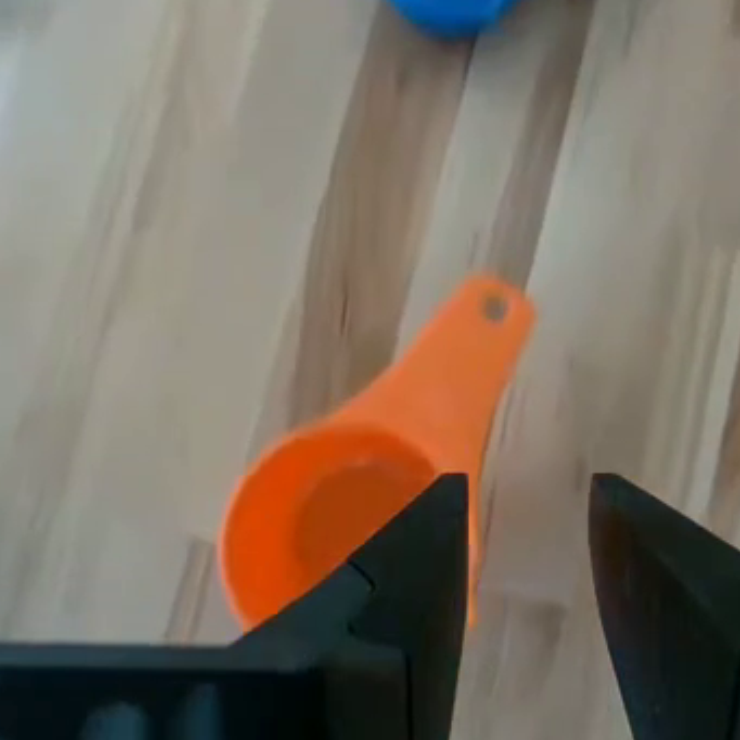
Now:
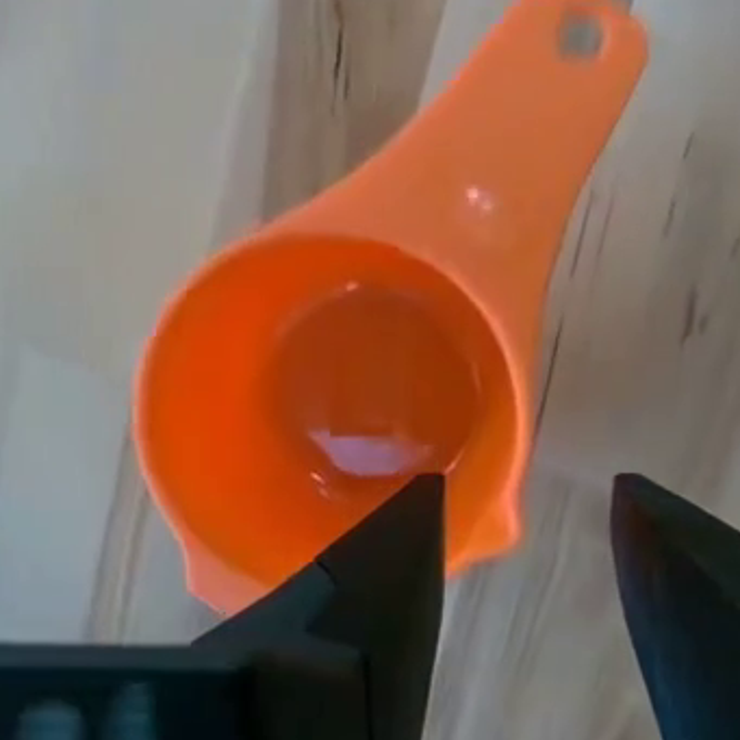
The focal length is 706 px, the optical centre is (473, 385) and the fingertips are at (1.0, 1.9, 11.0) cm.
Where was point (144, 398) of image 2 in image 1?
[227, 531]
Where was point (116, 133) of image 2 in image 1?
[192, 368]
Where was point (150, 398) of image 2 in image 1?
[231, 531]
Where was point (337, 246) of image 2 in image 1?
[352, 442]
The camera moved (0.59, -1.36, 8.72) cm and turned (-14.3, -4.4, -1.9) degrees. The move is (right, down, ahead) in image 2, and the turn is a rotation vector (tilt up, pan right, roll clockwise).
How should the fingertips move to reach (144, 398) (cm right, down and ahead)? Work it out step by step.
Match in image 1: (227, 531)
Lens distortion: small
Corrected for the turn = (227, 531) rotated by (14.3, 4.4, 1.9) degrees = (289, 344)
Disparity in x = 289 - 144 = 145 px
Pixels from centre = 289 - 473 = -184 px
Depth = (focal length · move right - pixels from centre · move ahead) / disparity = (706 · 0.59 - (-184) · 8.72) / 145 = (416.54 - (-1604.48)) / 145 = 2021.02 / 145 = 13.9 cm
Right of the camera = (x - centre x) · depth / focal length = (144 - 473) · 13.9 / 706 = -6.5 cm
Down from the camera = (y - centre y) · depth / focal length = (398 - 385) · 13.9 / 706 = 0.3 cm
From the fingertips = (right, down, depth) - fingertips = (-6.5, 0.3, 13.9) - (1.0, 1.9, 11.0) = (-7.5, -1.6, 2.9) cm
Between the fingers? no
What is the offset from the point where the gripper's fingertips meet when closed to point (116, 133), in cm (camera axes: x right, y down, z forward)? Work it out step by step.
Match in image 1: (192, 368)
Lens distortion: small
Corrected for the turn = (192, 368) rotated by (14.3, 4.4, 1.9) degrees = (247, 181)
Disparity in x = 247 - 116 = 131 px
Pixels from centre = 247 - 473 = -226 px
Depth = (focal length · move right - pixels from centre · move ahead) / disparity = (706 · 0.59 - (-226) · 8.72) / 131 = (416.54 - (-1970.72)) / 131 = 2387.26 / 131 = 18.2 cm
Right of the camera = (x - centre x) · depth / focal length = (116 - 473) · 18.2 / 706 = -9.2 cm
Down from the camera = (y - centre y) · depth / focal length = (133 - 385) · 18.2 / 706 = -6.5 cm
From the fingertips = (right, down, depth) - fingertips = (-9.2, -6.5, 18.2) - (1.0, 1.9, 11.0) = (-10.2, -8.4, 7.2) cm
Between the fingers? no
